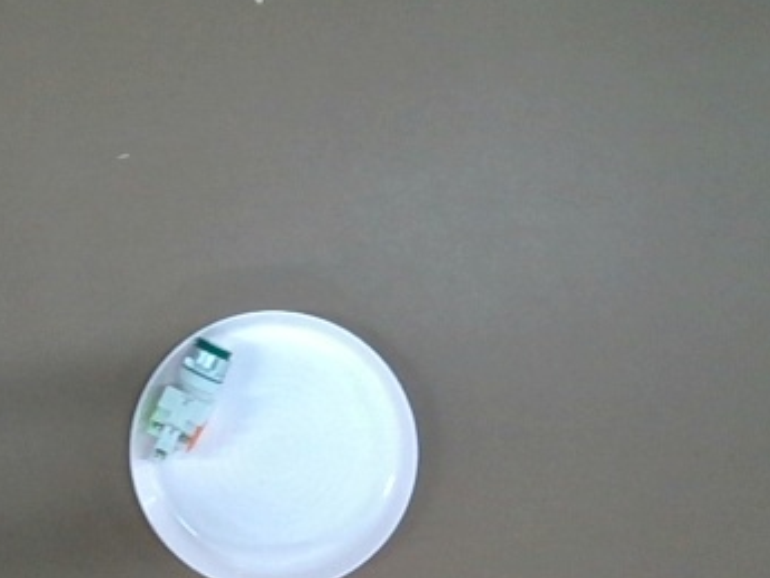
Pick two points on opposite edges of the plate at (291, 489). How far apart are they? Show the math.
Actual size ≈ 18.4 cm
Edge pixels: (130, 451), (416, 451)
Size in the image = 416 - 130 = 286 px
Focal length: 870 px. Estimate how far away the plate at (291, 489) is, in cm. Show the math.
Distance from the camera = focal length · actual size / size in the image = 870 · 18.4 / 286 = 56.0 cm
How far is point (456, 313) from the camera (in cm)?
56.2
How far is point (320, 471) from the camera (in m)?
0.572
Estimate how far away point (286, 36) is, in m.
0.538
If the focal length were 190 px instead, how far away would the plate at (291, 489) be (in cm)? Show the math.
Distance from the camera = focal length · actual size / size in the image = 190 · 18.4 / 286 = 12.2 cm
